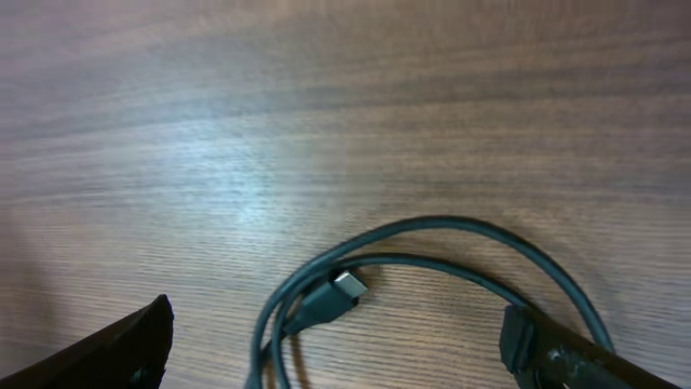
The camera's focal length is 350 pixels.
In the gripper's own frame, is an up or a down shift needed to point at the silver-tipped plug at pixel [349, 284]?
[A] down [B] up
A
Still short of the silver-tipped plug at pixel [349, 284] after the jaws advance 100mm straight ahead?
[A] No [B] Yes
A
